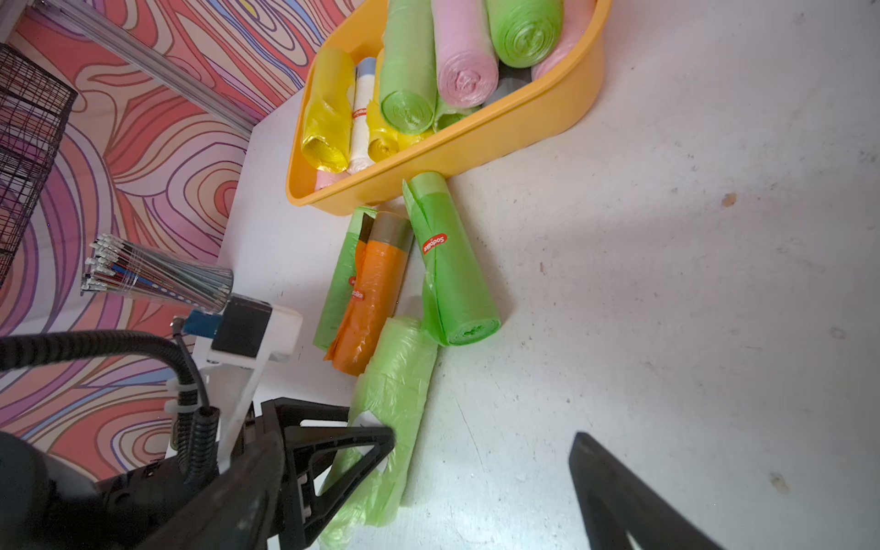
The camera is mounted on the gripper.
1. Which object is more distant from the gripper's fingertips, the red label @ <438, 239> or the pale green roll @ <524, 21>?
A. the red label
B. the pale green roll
B.
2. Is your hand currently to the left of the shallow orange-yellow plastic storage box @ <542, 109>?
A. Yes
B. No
A.
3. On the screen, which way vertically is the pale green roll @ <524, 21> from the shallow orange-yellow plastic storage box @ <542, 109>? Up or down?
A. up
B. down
A.
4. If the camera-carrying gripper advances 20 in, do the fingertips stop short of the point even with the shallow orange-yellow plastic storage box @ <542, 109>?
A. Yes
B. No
B.
